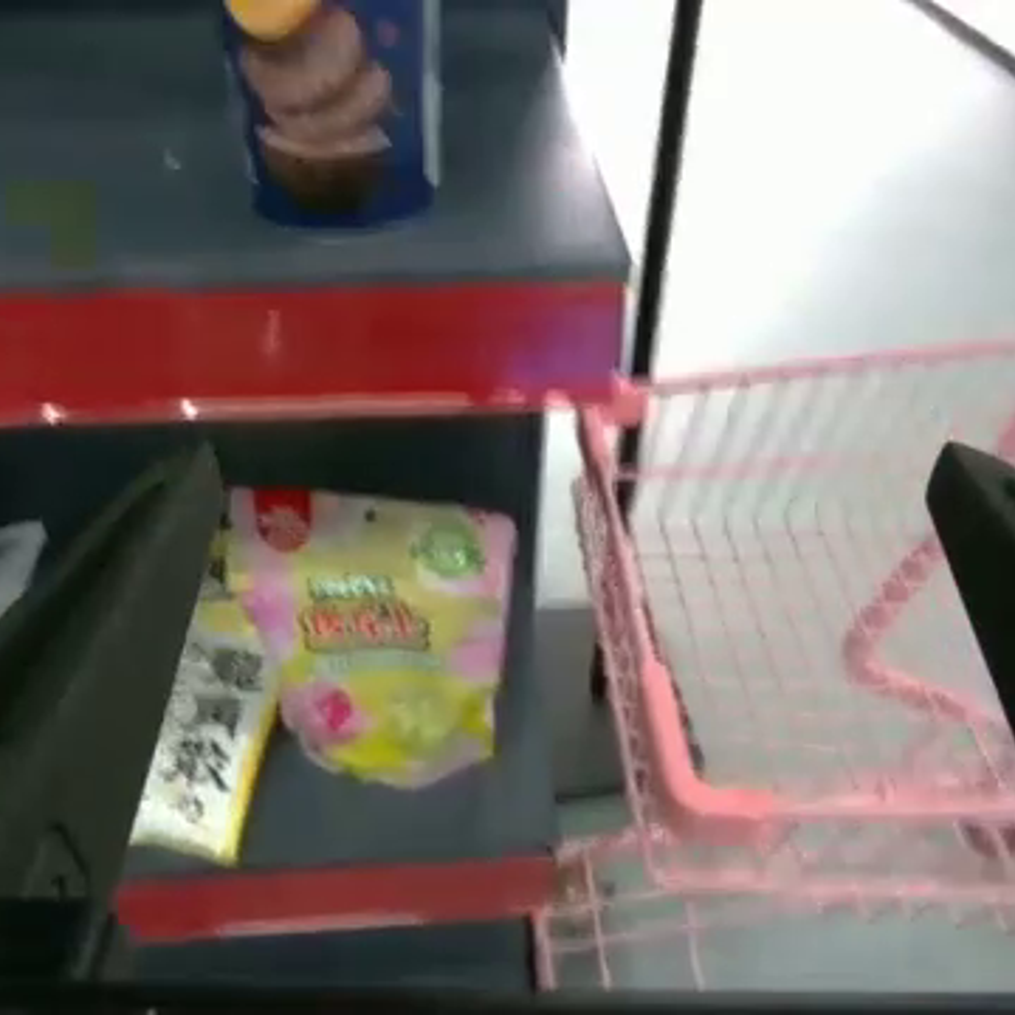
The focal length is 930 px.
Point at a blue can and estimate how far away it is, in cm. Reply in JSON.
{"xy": [328, 114], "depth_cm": 27.8}
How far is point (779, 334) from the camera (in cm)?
212.7
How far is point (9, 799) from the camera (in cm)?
7.4
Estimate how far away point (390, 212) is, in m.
0.303
